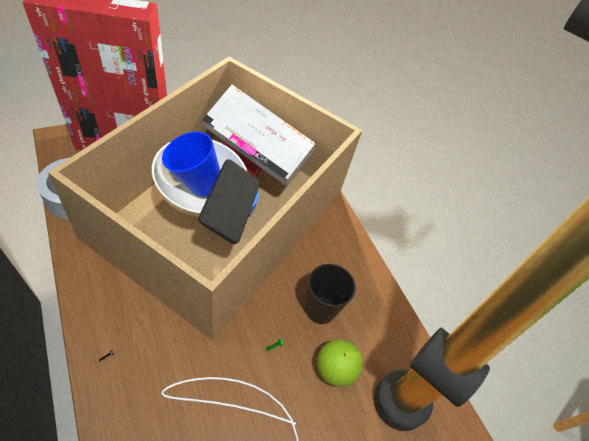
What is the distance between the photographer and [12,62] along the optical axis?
6.608ft

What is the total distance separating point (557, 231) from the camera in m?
0.380

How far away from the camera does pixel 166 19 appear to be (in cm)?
240.2

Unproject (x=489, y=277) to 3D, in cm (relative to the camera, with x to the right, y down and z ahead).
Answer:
(75.7, 22.2, 168.7)

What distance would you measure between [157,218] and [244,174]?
0.194 meters

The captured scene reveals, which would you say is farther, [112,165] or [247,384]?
[112,165]

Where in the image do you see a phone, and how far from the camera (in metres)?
(230,202), 0.674 metres

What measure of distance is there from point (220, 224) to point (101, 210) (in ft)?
0.533

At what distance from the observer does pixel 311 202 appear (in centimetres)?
73.0

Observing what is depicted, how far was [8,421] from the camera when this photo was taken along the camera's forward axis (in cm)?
87.0

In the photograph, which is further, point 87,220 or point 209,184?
point 209,184

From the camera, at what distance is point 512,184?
2021 mm

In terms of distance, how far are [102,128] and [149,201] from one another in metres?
0.162

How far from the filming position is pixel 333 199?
0.884 meters

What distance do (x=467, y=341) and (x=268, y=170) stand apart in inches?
17.36

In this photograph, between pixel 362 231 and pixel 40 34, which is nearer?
pixel 40 34

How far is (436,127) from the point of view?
2.186 m

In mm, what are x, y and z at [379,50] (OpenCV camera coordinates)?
(496, -994, 2533)
